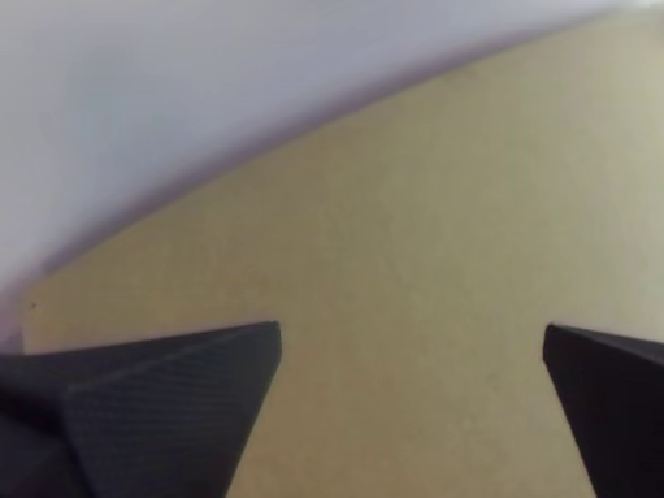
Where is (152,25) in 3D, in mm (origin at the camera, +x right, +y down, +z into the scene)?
(-200, -229, 408)

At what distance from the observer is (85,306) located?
0.431 m

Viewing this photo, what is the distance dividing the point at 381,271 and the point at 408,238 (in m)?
0.038

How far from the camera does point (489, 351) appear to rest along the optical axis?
1.047 feet

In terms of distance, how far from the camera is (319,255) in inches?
15.63

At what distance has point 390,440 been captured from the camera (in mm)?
304

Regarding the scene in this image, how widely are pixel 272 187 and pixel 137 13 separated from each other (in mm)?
239

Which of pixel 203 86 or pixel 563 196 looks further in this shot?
pixel 203 86

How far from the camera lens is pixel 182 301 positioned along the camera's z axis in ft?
1.332

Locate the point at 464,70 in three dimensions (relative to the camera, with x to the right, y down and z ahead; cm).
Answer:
(15.1, -21.0, 48.1)

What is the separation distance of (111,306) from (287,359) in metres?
0.207

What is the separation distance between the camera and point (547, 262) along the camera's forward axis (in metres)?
0.342

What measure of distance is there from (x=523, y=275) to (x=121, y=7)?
18.30 inches

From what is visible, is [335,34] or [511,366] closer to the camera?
[511,366]

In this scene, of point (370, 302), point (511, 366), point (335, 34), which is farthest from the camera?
point (335, 34)

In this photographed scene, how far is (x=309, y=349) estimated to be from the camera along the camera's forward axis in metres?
0.355

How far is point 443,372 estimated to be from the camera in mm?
320

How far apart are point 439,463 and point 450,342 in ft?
0.308

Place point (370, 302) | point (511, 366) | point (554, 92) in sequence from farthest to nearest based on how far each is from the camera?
point (554, 92) → point (370, 302) → point (511, 366)

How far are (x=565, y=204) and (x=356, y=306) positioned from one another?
0.684 ft

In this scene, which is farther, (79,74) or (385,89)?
(385,89)

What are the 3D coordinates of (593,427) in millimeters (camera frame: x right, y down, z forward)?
(52, 38, 76)

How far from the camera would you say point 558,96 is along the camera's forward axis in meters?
0.432
